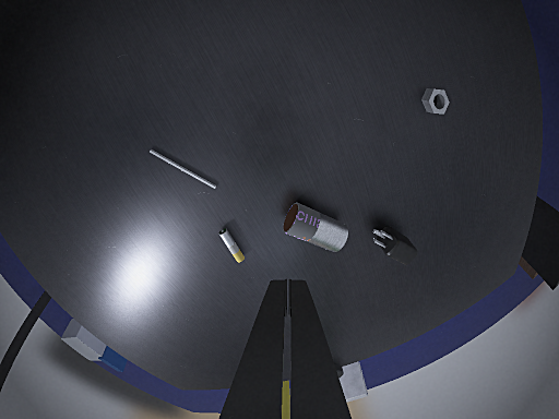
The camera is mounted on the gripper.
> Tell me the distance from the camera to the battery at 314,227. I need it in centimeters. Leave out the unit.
22
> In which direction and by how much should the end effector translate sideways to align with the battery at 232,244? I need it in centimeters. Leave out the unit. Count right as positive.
-6
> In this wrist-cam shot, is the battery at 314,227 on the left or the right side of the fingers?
right
